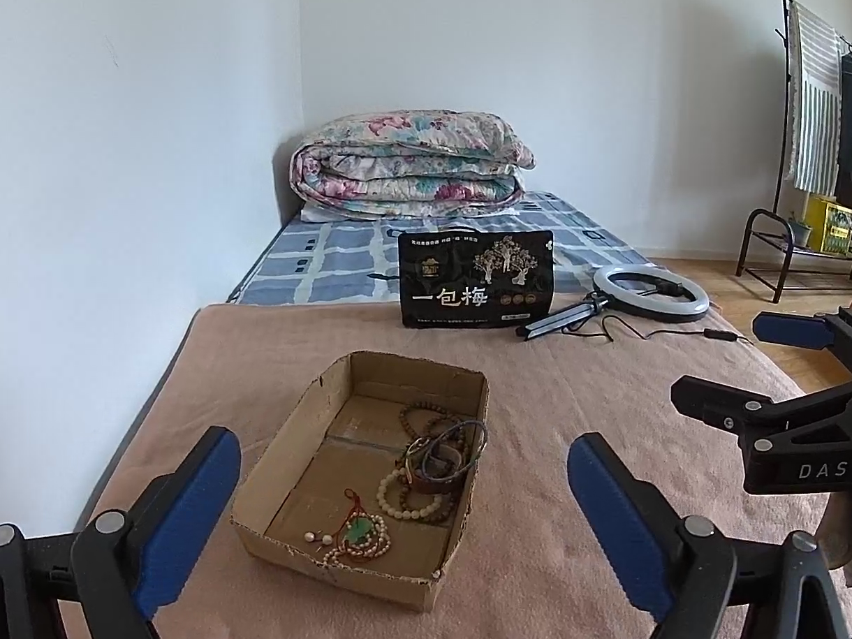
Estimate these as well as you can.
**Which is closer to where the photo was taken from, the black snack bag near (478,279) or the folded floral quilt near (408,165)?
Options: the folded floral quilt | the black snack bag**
the black snack bag

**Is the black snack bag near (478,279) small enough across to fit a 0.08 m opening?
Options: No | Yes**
No

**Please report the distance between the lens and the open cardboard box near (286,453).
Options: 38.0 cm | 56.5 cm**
38.0 cm

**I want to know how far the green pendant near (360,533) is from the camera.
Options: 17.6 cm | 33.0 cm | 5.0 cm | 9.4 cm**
33.0 cm

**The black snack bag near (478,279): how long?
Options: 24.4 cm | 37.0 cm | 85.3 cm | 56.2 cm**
24.4 cm

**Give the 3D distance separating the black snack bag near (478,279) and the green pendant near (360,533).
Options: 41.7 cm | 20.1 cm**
41.7 cm

